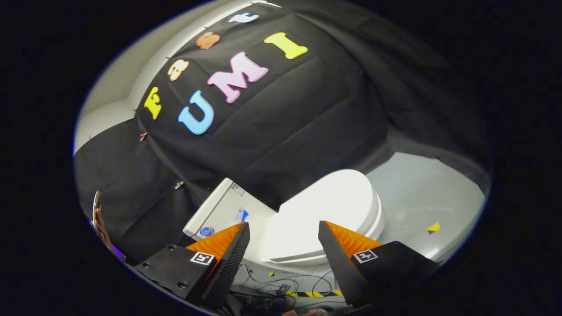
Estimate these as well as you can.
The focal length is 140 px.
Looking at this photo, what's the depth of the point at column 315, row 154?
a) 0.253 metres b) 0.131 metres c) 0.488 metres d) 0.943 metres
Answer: d
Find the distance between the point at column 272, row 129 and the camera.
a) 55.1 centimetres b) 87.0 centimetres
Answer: b
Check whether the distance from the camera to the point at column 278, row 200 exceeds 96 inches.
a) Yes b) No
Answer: b
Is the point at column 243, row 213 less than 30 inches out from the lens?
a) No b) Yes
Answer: b
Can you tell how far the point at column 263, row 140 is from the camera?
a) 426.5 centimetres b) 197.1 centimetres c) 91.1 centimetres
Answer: c
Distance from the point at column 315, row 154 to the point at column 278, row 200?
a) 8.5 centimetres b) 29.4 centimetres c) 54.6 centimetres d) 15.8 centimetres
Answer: c
